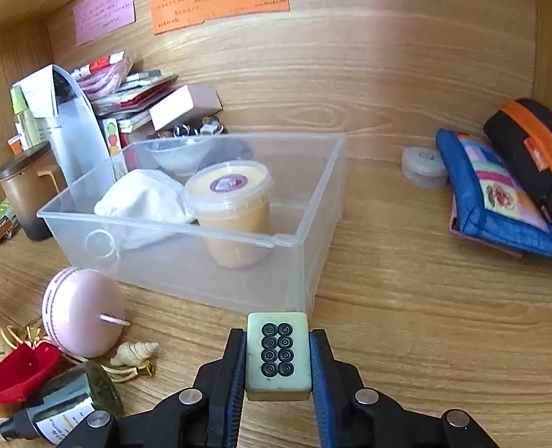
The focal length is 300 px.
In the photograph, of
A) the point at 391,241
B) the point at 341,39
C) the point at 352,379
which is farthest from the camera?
the point at 341,39

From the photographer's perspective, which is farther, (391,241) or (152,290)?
(391,241)

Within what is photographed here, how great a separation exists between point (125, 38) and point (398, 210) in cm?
48.1

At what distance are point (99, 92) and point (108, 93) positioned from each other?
18mm

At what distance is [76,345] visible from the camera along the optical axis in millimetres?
150

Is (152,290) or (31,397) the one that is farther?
(152,290)

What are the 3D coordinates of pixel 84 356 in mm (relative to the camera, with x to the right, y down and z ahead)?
(-128, 83, 157)

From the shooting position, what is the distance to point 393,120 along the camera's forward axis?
36.1 cm

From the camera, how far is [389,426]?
0.186ft

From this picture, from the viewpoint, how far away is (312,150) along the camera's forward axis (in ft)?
0.919

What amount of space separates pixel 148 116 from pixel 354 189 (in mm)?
291

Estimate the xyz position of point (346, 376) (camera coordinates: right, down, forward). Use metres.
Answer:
(0.022, 0.045, 0.081)

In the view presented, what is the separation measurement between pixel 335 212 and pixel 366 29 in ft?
0.811

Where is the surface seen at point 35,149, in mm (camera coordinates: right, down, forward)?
(-312, -112, 296)

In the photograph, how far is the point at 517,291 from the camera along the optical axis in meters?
0.192

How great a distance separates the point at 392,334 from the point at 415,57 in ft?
1.060

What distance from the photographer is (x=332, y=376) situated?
80 millimetres

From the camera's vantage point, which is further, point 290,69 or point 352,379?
point 290,69

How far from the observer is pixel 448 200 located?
31.0 centimetres

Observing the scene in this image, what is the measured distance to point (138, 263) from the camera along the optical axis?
0.210m

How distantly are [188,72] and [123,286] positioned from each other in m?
0.328

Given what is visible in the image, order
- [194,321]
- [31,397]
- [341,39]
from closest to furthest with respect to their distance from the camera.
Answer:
[31,397], [194,321], [341,39]

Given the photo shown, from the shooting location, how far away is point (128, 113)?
0.371m
